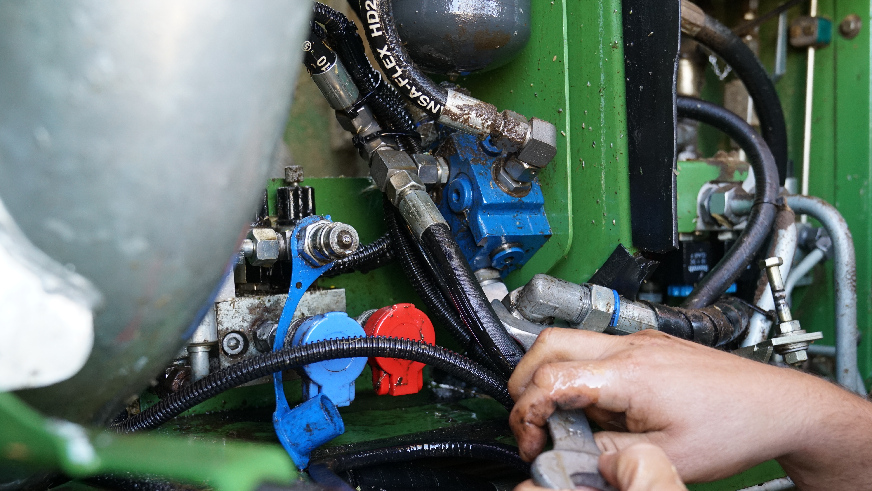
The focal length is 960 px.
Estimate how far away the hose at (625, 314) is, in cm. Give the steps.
Edge pixels: (507, 296), (746, 325)
Physical size: about 16.6 cm
Apparent size = sqrt((746 - 507)^2 + (325 - 296)^2) = 241 px
Depth = focal length * physical size / apparent size = 960 * 16.6 / 241 = 66.1 cm
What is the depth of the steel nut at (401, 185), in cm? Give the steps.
Edge pixels: (383, 191), (417, 175)
Physical size: about 2.5 cm
Apparent size = sqrt((417 - 383)^2 + (191 - 175)^2) = 38 px
Depth = focal length * physical size / apparent size = 960 * 2.5 / 38 = 63.2 cm
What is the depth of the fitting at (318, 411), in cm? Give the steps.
Edge pixels: (319, 216), (300, 469)
Physical size: about 16.6 cm
Apparent size = sqrt((319 - 300)^2 + (469 - 216)^2) = 254 px
Depth = focal length * physical size / apparent size = 960 * 16.6 / 254 = 62.7 cm
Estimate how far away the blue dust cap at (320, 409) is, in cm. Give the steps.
Edge pixels: (320, 216), (301, 469)
Physical size: about 16.6 cm
Apparent size = sqrt((320 - 301)^2 + (469 - 216)^2) = 254 px
Depth = focal length * physical size / apparent size = 960 * 16.6 / 254 = 62.7 cm
